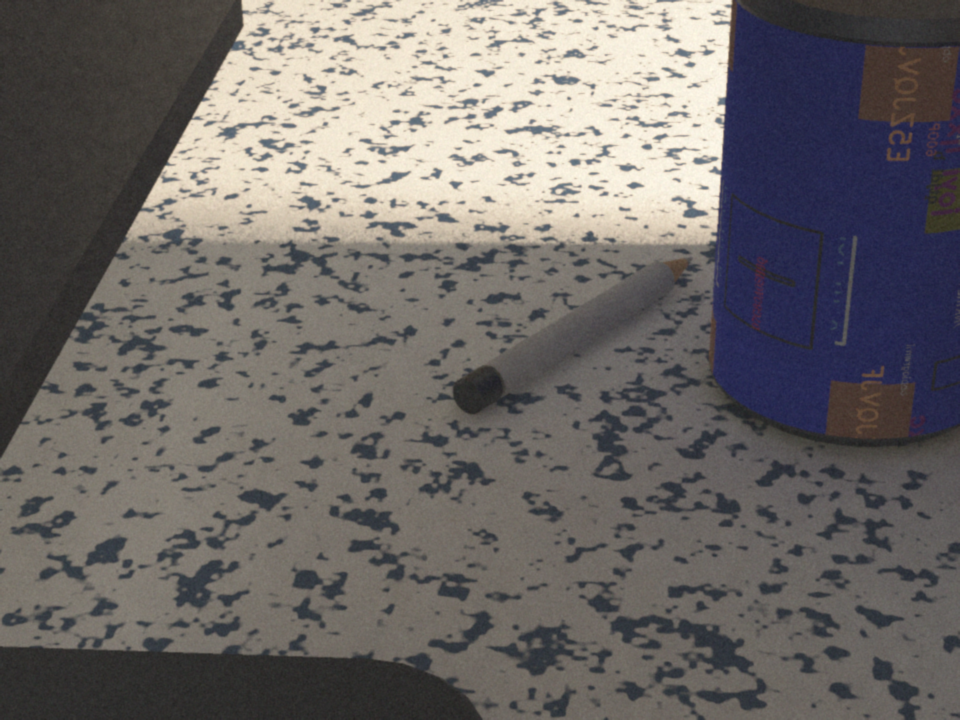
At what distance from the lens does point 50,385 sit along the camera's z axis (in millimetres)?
465

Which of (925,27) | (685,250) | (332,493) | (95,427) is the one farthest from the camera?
(685,250)

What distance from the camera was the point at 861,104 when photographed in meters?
0.39

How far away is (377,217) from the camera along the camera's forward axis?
55.7 centimetres

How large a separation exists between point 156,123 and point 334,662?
128 mm

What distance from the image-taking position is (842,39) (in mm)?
383

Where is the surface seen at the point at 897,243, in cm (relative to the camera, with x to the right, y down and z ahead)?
(9.6, -2.7, 40.3)

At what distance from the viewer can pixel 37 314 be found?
0.31 metres

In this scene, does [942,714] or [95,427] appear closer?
[942,714]

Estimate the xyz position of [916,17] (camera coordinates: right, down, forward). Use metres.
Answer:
(0.095, -0.075, 0.382)

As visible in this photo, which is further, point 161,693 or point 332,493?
point 332,493

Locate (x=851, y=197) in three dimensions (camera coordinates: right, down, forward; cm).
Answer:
(8.5, -3.7, 39.9)

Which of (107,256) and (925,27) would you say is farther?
(925,27)

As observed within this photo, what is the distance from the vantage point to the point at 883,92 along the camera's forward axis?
0.39 meters

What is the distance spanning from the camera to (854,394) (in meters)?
0.42

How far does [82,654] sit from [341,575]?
2.51 inches

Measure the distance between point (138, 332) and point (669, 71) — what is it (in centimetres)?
26.9

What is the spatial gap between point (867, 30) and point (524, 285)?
15.8cm

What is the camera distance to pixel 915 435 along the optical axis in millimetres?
429

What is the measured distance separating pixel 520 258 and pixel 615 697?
204mm

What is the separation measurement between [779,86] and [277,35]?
1.171ft

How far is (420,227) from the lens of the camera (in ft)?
1.80

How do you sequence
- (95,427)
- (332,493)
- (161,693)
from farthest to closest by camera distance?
(95,427), (332,493), (161,693)
